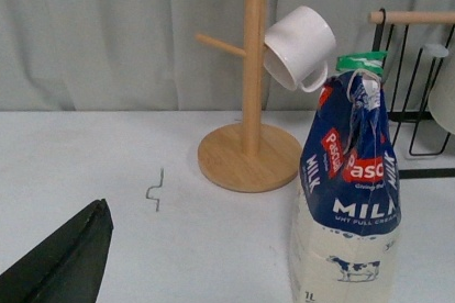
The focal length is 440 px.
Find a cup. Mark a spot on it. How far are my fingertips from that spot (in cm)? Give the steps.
Where the fingertips would meet: pixel (281, 204), depth ≈ 10.2 cm
Cup: pixel (300, 42), depth ≈ 44.7 cm
Ahead = object depth - fingertip depth = 44.7 - 10.2 = 34.5 cm
Right of the fingertips ≈ 4.9 cm
Down from the fingertips ≈ -9.3 cm
Distance = √(ahead² + right² + down²) = √(34.5² + 4.9² + (-9.3)²) = 36.1 cm
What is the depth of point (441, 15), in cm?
46.2
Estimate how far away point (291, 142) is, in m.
0.53
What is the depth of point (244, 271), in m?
0.39
